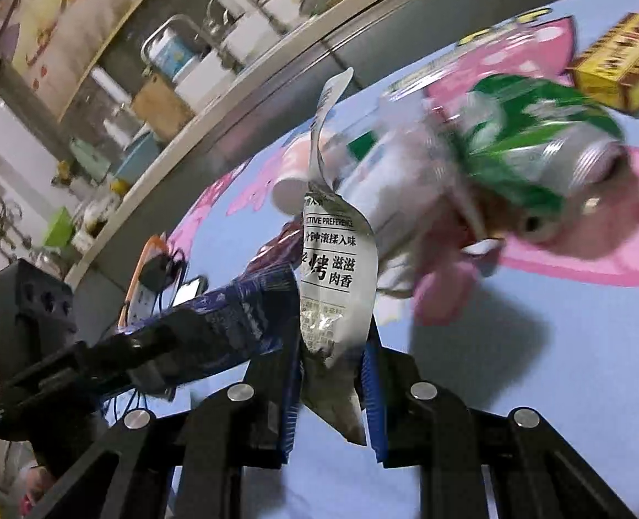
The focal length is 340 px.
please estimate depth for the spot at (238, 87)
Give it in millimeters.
710 millimeters.
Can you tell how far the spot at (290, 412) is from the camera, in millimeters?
83 millimeters.
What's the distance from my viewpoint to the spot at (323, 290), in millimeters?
115 millimeters.
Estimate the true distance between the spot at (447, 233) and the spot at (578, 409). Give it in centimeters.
13.6 centimeters.
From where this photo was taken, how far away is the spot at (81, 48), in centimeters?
105.7 centimeters.
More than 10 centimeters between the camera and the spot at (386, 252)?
Yes.
